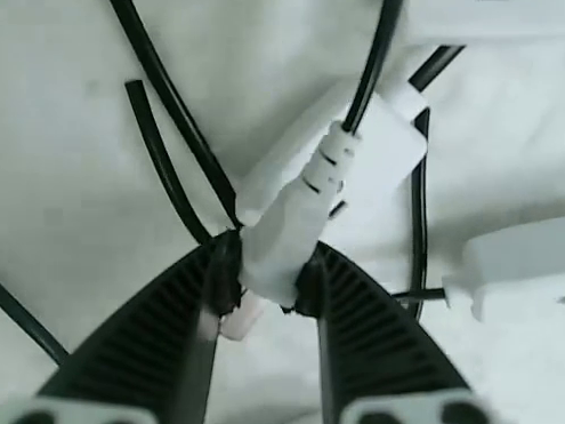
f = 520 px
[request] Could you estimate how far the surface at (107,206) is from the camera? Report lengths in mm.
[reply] Its depth is about 168 millimetres.
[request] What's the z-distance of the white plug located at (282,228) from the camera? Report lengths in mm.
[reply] Estimated at 122 millimetres.
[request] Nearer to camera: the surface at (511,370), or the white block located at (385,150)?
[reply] The white block located at (385,150) sits closer.
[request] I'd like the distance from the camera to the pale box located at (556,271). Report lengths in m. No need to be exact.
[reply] Roughly 0.15 metres from the viewpoint.
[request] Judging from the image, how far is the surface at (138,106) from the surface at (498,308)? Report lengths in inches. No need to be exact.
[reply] Around 5 inches, point to point.
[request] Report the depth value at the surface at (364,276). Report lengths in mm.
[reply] Approximately 117 millimetres.
